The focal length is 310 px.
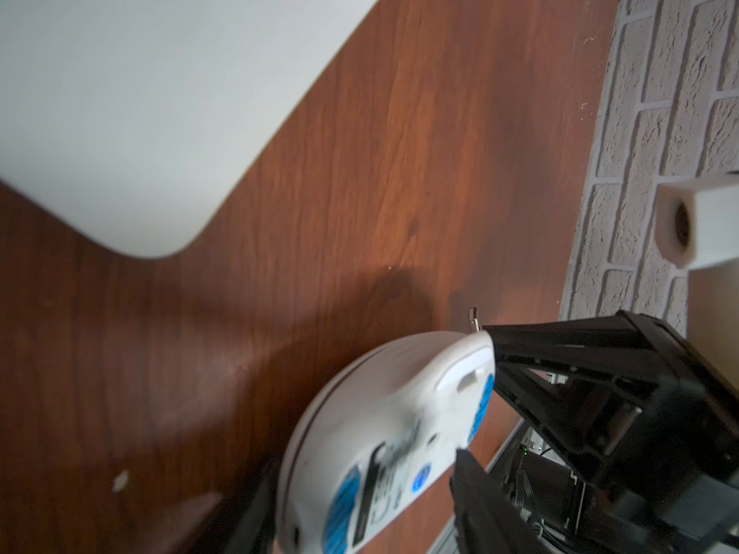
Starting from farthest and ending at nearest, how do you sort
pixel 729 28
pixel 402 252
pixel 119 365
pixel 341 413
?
pixel 729 28 > pixel 402 252 > pixel 341 413 > pixel 119 365

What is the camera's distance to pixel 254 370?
8.4 cm

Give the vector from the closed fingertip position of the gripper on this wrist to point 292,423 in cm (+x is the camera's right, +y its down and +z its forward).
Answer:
(-2.5, -0.9, 0.3)

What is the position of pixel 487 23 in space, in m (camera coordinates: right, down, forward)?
(0.059, -0.119, 0.158)

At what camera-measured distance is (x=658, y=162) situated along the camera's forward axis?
52.3cm

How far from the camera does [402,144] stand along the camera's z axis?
120 millimetres

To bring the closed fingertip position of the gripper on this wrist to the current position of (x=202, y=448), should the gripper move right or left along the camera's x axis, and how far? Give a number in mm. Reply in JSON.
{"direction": "left", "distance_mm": 41}

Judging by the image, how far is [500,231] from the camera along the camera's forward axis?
226 millimetres

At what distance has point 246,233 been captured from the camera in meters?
0.076

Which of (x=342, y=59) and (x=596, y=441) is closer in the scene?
(x=342, y=59)

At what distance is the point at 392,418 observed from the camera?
8.9cm

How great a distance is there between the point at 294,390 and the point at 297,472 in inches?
0.87

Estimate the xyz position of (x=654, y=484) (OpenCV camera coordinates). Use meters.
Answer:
(0.125, 0.085, 0.133)

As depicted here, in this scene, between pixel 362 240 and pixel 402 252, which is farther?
pixel 402 252

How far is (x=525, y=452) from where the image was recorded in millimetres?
386

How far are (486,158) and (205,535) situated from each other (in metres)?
0.198

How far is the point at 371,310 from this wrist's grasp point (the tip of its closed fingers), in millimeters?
48

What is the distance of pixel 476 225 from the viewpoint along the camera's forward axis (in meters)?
0.191

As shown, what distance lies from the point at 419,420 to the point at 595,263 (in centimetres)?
63.4

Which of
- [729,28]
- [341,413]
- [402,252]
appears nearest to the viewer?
[341,413]

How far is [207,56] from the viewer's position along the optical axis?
0.059m

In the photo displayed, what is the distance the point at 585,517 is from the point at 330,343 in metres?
0.386

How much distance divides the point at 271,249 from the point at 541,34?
0.261m

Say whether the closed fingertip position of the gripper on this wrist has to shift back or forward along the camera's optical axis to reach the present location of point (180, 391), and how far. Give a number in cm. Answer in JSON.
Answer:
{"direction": "back", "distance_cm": 2.4}

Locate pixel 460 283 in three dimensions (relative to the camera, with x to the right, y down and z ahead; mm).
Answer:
(54, 4, 184)

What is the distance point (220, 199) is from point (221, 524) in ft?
0.213

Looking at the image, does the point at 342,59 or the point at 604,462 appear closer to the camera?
the point at 342,59
